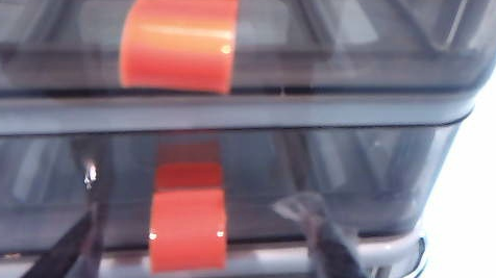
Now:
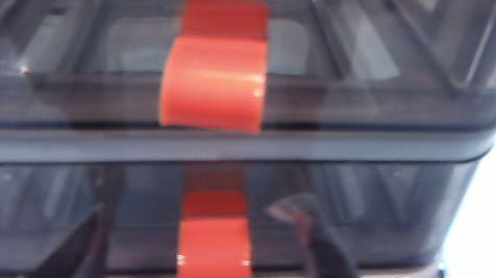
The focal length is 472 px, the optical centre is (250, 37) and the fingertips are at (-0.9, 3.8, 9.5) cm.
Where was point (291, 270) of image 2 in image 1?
[269, 242]
